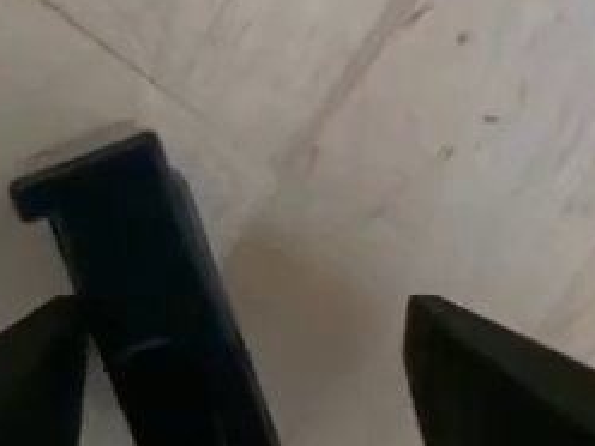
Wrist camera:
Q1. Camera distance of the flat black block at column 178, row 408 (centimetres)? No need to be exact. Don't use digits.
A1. Ten centimetres

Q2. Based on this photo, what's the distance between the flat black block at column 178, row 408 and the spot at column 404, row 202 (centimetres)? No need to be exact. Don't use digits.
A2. Five centimetres

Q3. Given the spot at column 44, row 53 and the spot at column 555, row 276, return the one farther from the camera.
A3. The spot at column 555, row 276

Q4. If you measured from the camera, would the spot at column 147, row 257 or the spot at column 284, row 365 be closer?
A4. The spot at column 147, row 257

